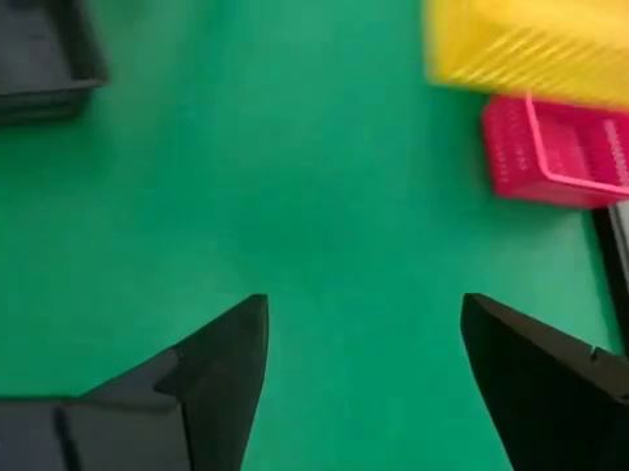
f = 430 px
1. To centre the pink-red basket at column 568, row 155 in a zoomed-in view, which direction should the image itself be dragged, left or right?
left
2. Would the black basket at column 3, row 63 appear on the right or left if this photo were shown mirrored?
right
